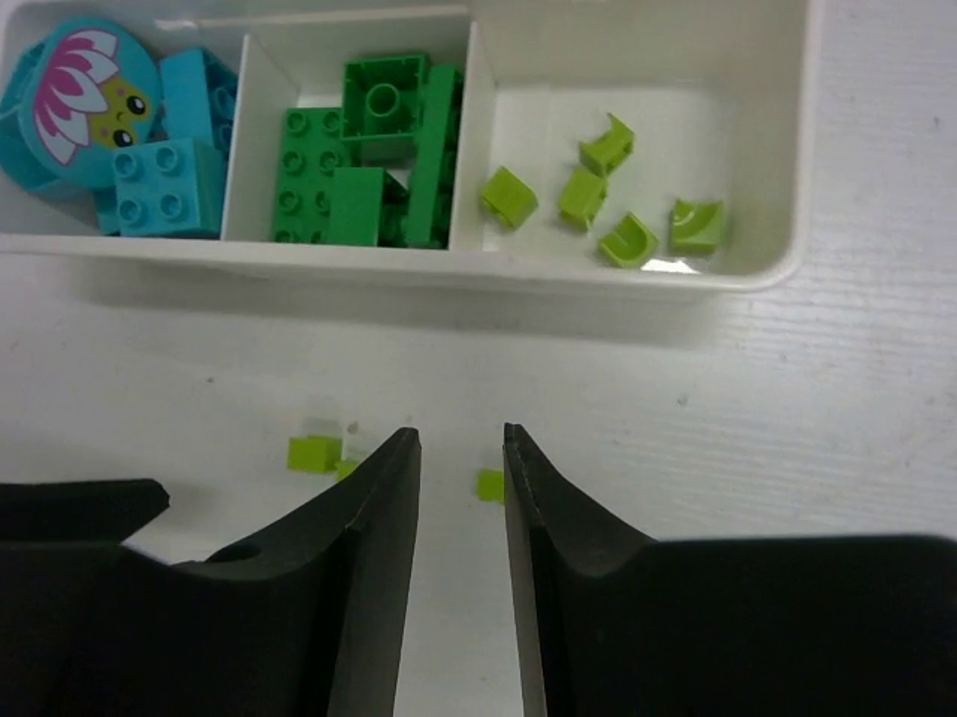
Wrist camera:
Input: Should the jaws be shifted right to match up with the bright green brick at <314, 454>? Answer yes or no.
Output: No
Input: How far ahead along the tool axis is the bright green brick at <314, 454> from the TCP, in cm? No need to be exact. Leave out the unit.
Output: 4
